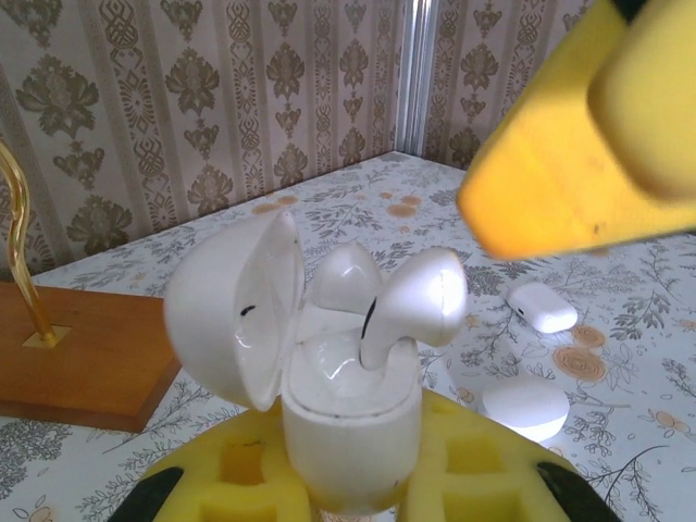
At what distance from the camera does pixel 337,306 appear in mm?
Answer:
roughly 75 mm
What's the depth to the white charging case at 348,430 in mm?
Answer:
roughly 52 mm
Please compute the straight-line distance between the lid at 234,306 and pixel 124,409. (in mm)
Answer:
roughly 267 mm
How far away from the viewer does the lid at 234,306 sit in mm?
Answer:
roughly 55 mm
